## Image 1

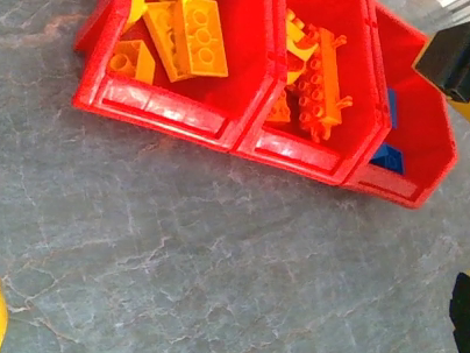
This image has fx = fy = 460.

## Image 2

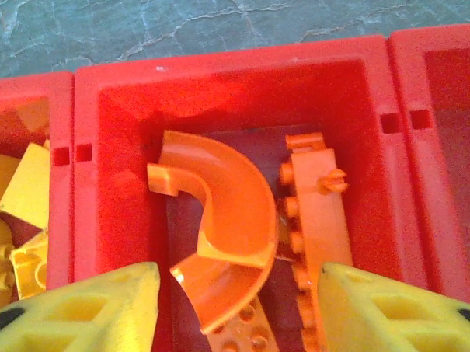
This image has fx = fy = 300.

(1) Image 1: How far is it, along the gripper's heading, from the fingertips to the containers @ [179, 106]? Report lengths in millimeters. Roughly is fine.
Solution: The containers @ [179, 106]: 211 millimeters.
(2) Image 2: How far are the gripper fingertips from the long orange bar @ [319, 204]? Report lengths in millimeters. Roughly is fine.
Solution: approx 55 millimeters
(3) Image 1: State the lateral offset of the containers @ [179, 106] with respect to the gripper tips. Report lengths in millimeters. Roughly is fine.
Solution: Looks like 30 millimeters to the left.
